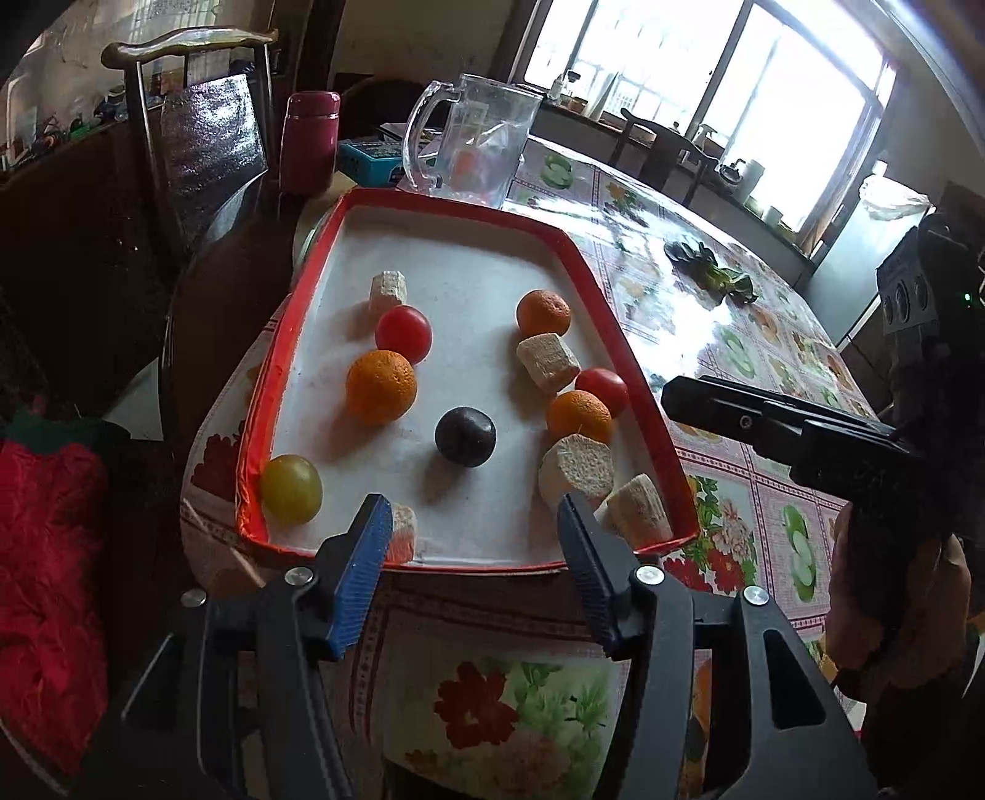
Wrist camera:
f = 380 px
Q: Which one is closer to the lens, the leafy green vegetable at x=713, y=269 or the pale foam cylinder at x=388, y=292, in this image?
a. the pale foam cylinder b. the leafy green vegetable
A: a
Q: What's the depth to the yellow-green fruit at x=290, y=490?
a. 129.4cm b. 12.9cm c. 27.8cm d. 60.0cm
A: b
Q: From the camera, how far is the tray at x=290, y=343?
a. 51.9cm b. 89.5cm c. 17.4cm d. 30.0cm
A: c
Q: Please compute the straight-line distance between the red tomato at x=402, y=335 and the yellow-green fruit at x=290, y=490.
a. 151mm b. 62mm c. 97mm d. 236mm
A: c
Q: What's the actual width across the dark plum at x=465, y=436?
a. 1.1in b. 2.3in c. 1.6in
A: a
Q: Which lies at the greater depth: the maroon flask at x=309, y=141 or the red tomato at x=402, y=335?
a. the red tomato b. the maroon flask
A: b
